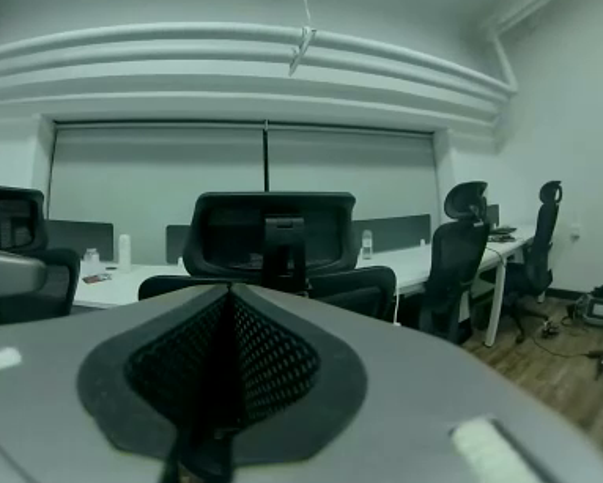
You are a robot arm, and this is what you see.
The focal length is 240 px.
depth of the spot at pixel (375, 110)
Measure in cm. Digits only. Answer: 175.7
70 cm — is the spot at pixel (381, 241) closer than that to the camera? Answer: no
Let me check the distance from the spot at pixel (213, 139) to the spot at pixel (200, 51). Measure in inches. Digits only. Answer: 26.7
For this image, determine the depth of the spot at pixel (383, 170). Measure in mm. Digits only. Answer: 2028
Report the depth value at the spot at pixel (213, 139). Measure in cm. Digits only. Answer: 153.5
